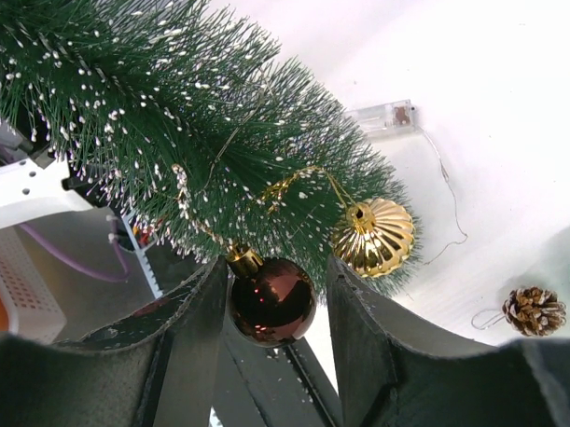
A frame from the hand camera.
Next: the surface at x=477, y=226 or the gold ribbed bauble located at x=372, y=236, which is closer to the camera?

The gold ribbed bauble located at x=372, y=236.

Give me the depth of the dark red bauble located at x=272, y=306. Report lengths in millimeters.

140 mm.

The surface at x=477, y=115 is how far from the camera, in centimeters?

38 cm.

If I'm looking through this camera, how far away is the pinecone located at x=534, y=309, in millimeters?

302 mm.

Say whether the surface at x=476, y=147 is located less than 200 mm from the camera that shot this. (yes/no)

No.

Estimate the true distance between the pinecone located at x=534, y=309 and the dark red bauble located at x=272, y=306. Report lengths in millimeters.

272 mm.

